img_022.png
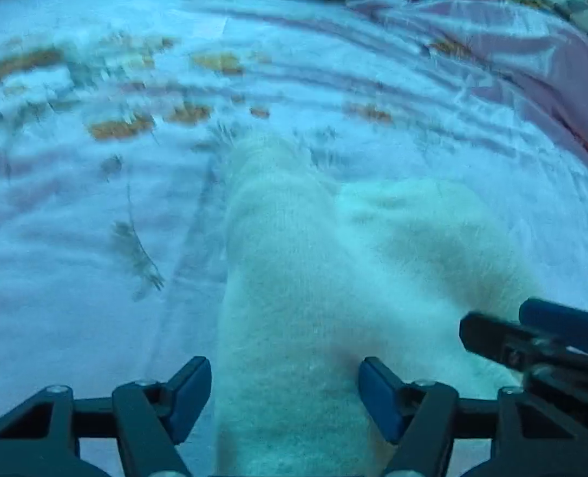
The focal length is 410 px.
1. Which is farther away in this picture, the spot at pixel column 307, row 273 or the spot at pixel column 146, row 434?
Seen from the camera, of the spot at pixel column 307, row 273 and the spot at pixel column 146, row 434 the further one is the spot at pixel column 307, row 273.
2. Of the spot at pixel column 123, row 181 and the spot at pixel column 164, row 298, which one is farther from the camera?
Depth comparison of the spot at pixel column 164, row 298 and the spot at pixel column 123, row 181: the farther is the spot at pixel column 123, row 181.
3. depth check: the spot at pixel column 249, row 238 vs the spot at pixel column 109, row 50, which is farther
Of the spot at pixel column 249, row 238 and the spot at pixel column 109, row 50, the more remote from the camera is the spot at pixel column 109, row 50.
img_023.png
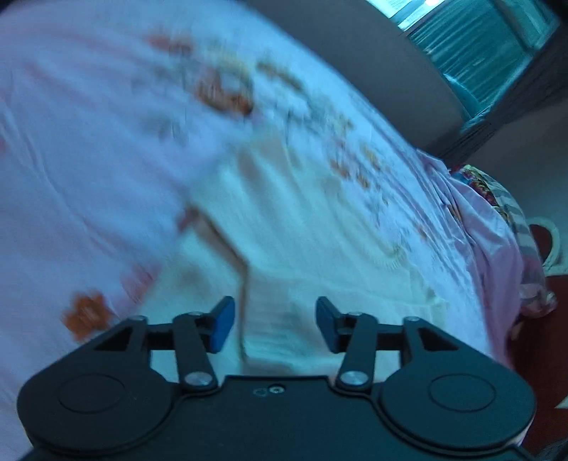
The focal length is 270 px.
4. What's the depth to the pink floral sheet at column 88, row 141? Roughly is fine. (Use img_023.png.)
Along the camera's viewing axis, the pink floral sheet at column 88, row 141 is 17 cm out.
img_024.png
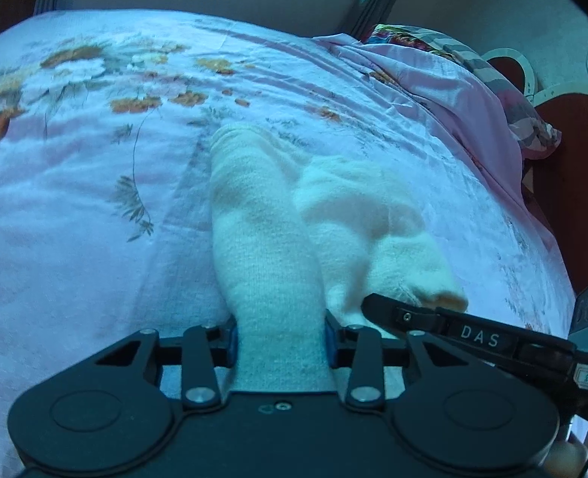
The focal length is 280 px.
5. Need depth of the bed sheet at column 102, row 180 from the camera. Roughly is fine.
The z-distance from the camera to the bed sheet at column 102, row 180 is 17 cm.
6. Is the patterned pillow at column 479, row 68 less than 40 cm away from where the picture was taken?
no
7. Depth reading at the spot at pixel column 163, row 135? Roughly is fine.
The camera depth at the spot at pixel column 163, row 135 is 23 cm.
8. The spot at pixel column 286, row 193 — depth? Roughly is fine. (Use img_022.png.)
Relative to the camera, the spot at pixel column 286, row 193 sits at a depth of 22 cm.
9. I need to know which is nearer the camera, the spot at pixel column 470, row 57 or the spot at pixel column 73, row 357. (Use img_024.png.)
Looking at the spot at pixel column 470, row 57 and the spot at pixel column 73, row 357, the camera sits closer to the spot at pixel column 73, row 357.
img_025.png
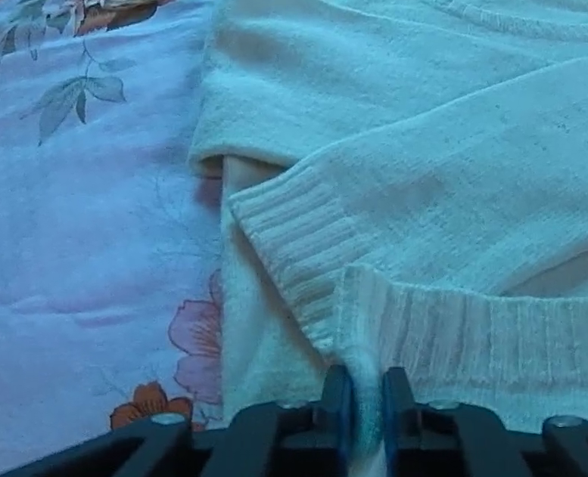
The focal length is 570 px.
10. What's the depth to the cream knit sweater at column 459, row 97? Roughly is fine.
The distance between the camera and the cream knit sweater at column 459, row 97 comes out to 25 cm.
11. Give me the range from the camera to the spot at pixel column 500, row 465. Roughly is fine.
Relative to the camera, the spot at pixel column 500, row 465 sits at a depth of 8 cm.
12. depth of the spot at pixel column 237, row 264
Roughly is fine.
The distance between the camera and the spot at pixel column 237, row 264 comes out to 20 cm.
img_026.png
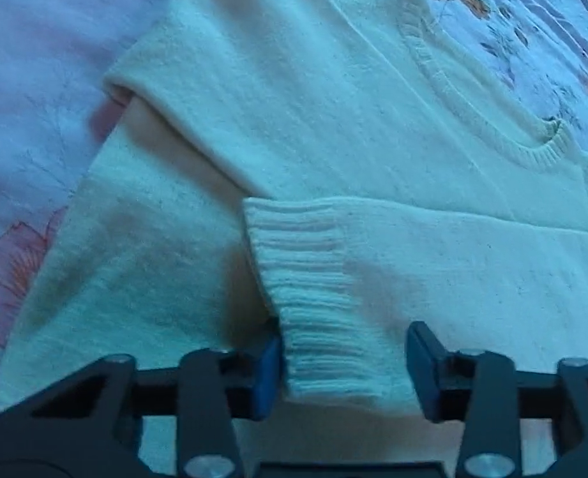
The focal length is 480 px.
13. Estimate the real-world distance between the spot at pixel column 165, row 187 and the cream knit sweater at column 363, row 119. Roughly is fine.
The segment joining the spot at pixel column 165, row 187 and the cream knit sweater at column 363, row 119 has a length of 11 cm.
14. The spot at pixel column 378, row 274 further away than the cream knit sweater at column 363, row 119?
no
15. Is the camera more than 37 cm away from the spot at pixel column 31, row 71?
no
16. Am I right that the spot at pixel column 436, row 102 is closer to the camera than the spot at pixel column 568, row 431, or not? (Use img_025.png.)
no
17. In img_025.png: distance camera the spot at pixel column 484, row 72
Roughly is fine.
Measured from the camera, the spot at pixel column 484, row 72 is 27 cm away.
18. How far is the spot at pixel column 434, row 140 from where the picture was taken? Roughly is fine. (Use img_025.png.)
The spot at pixel column 434, row 140 lies at roughly 23 cm from the camera.
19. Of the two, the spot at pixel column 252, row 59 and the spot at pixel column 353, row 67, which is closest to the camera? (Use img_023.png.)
Comparing the spot at pixel column 252, row 59 with the spot at pixel column 353, row 67, the nearer to the camera is the spot at pixel column 252, row 59.
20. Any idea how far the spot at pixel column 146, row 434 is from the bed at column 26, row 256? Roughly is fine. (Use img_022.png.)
distance from the spot at pixel column 146, row 434 to the bed at column 26, row 256 is roughly 19 cm
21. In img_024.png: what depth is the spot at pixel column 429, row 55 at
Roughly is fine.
The camera depth at the spot at pixel column 429, row 55 is 61 cm.
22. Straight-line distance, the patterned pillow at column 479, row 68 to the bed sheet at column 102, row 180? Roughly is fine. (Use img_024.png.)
Straight-line distance, the patterned pillow at column 479, row 68 to the bed sheet at column 102, row 180: 99 cm.
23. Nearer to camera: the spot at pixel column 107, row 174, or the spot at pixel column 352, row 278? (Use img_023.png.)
Out of the spot at pixel column 107, row 174 and the spot at pixel column 352, row 278, closest to the camera is the spot at pixel column 107, row 174.
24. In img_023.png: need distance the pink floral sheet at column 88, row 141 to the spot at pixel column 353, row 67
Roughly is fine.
The Euclidean distance from the pink floral sheet at column 88, row 141 to the spot at pixel column 353, row 67 measures 176 cm.
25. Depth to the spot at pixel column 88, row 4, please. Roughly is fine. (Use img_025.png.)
The distance from the camera to the spot at pixel column 88, row 4 is 36 cm.
